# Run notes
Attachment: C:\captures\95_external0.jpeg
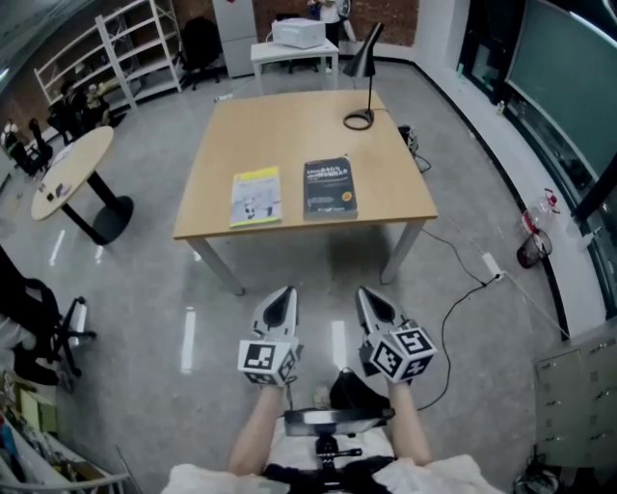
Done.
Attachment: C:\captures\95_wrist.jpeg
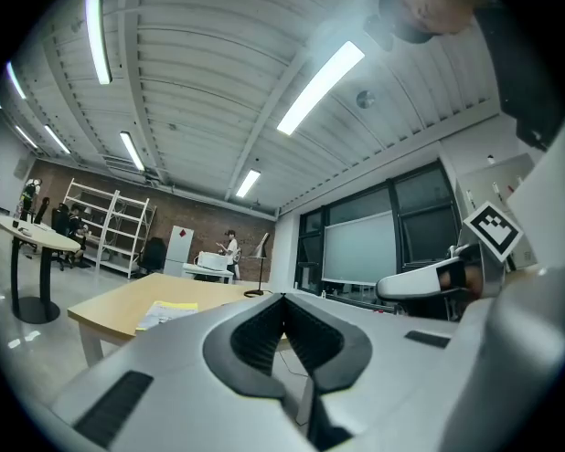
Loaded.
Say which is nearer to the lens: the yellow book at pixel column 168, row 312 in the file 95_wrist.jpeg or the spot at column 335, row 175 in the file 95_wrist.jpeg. the yellow book at pixel column 168, row 312 in the file 95_wrist.jpeg
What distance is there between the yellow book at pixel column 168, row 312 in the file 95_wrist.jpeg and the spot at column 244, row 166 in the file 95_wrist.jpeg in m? 2.90 metres
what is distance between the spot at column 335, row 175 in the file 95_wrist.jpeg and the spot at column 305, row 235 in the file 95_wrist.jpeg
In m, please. 1.77 metres
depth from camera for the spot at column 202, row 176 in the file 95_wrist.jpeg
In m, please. 3.21 metres
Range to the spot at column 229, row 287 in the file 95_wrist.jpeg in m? 1.11 metres
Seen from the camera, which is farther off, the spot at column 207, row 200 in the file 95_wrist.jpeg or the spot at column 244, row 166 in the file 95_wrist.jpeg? the spot at column 207, row 200 in the file 95_wrist.jpeg
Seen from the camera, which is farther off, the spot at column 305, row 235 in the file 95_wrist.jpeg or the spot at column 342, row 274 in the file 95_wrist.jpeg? the spot at column 305, row 235 in the file 95_wrist.jpeg
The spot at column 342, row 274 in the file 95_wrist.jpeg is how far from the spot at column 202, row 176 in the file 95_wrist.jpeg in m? 4.06 metres
